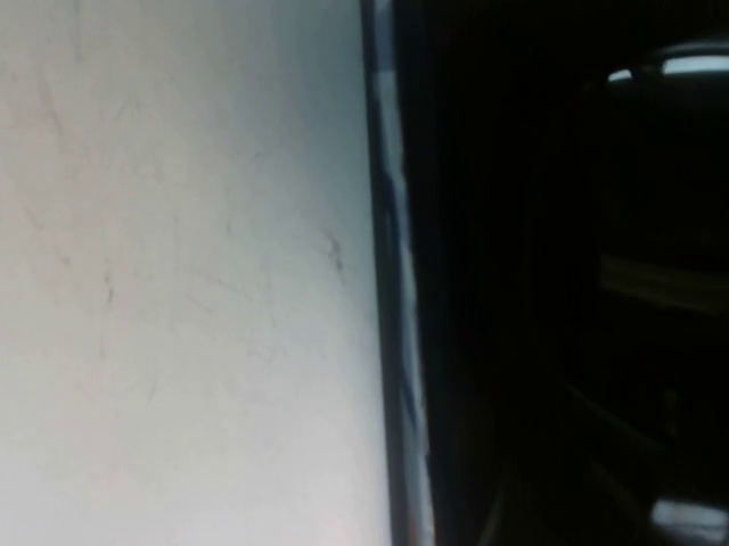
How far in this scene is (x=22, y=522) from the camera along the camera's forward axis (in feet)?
0.439

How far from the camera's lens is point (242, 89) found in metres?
0.115
